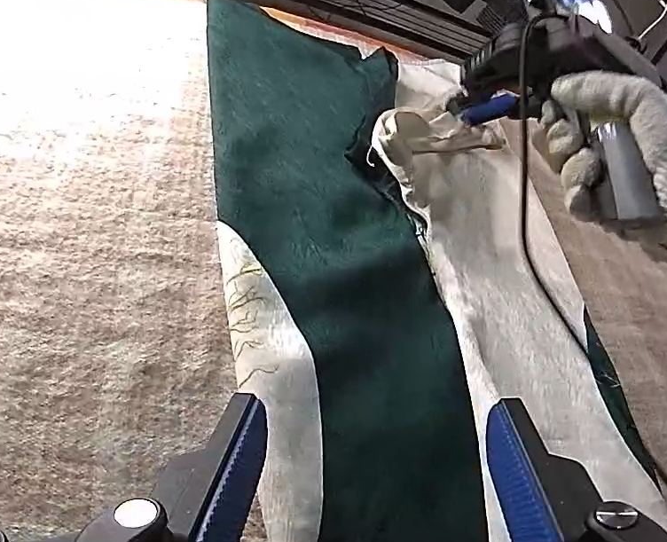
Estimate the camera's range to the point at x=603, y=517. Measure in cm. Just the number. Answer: 7.2
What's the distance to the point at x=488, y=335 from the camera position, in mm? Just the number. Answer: 280
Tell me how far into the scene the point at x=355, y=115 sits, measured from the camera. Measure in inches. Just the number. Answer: 15.5
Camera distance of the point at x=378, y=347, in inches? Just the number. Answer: 9.8
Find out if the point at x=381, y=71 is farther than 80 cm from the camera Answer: nope
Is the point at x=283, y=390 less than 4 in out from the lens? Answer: nope
